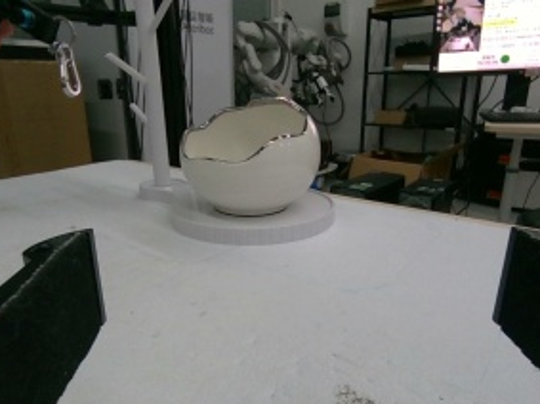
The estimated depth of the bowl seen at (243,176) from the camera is 350 millimetres.
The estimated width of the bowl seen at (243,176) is 122 millimetres.
